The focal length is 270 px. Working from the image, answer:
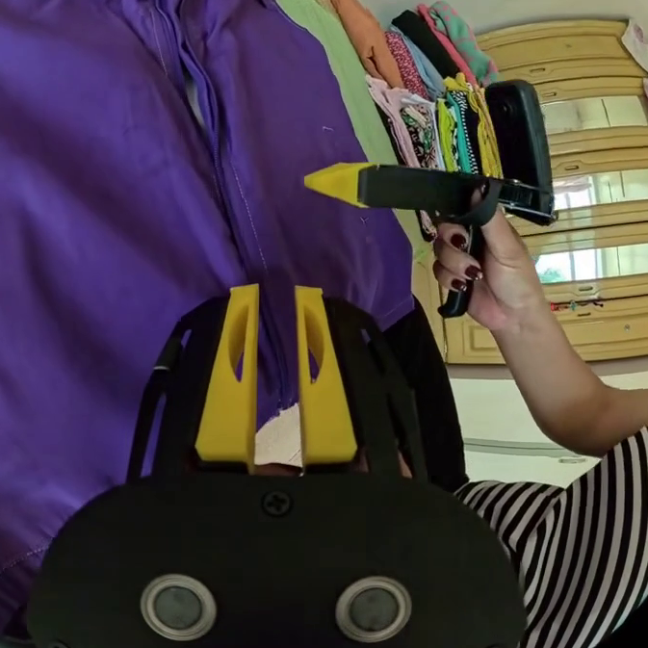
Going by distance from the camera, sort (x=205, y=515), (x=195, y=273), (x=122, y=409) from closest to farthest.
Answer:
(x=205, y=515), (x=122, y=409), (x=195, y=273)

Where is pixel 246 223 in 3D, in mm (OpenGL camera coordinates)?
(-77, 102, -256)

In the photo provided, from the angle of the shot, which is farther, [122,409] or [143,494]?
[122,409]

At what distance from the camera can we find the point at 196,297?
21.3cm

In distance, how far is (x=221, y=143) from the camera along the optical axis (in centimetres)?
23.2

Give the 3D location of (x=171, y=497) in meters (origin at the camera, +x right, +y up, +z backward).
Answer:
(-0.031, -0.039, -0.046)

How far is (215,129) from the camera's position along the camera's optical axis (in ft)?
0.718

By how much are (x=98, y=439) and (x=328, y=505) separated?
0.598 ft

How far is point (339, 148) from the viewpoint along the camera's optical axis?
44.2cm

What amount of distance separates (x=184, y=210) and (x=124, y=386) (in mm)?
154

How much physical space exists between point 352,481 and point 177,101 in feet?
1.024

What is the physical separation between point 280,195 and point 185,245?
0.152m

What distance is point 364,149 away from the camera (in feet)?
1.919

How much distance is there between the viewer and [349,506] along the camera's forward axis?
0.169 ft

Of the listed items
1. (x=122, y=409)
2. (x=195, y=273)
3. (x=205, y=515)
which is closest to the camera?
(x=205, y=515)

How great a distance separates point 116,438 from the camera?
0.148 metres

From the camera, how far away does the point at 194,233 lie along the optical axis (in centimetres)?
21.0

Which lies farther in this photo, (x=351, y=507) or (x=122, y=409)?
(x=122, y=409)

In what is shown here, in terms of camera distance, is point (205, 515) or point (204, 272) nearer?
point (205, 515)

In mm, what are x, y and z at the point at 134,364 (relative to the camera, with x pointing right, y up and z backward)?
(-137, -33, -166)

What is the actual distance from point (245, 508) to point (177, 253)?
0.683 feet

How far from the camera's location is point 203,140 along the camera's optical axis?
0.216 meters

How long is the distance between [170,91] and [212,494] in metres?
0.312
